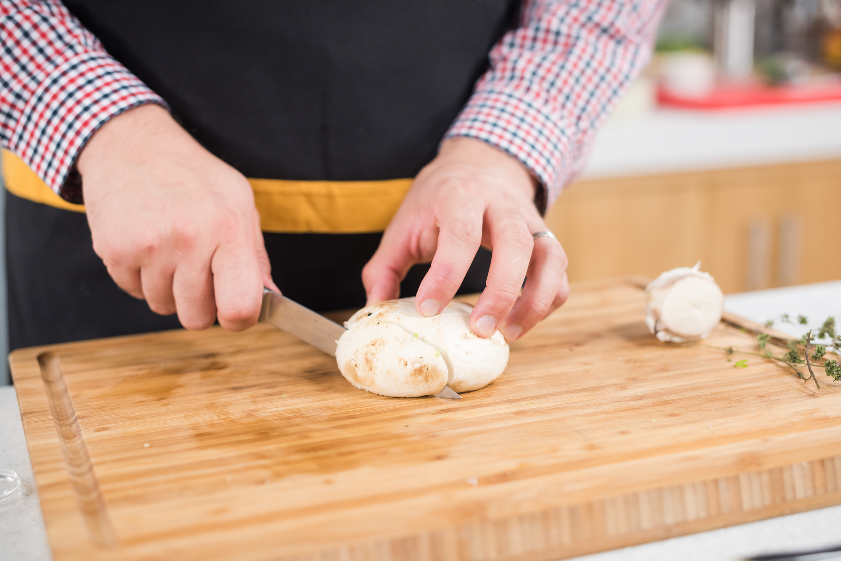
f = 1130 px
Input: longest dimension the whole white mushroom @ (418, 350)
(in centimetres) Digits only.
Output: 7.9
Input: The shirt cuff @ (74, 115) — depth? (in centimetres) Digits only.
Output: 55.8
